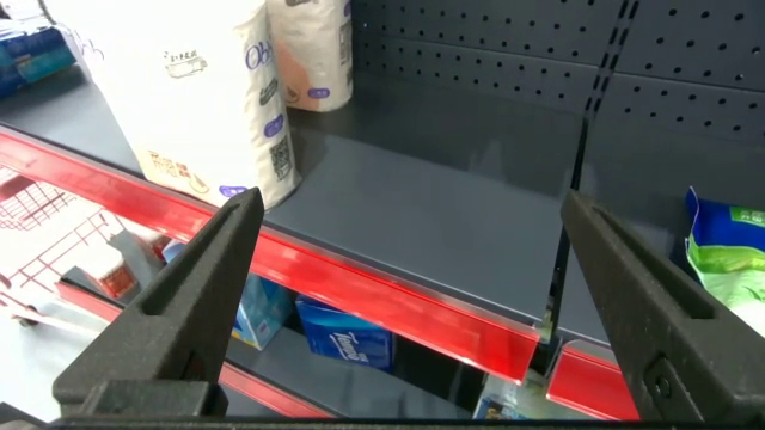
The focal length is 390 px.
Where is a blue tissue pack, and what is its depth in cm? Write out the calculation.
Pixel: (347, 339)
Opposite edges: (301, 320), (392, 358)
Size in pixels = √((392 - 301)² + (358 - 320)²) = 99 px
Real size ≈ 14.4 cm
Distance = focal length · real size / size in pixels = 390 · 14.4 / 99 = 56.7 cm
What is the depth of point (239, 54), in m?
0.25
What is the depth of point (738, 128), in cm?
40.7
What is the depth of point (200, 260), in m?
0.09
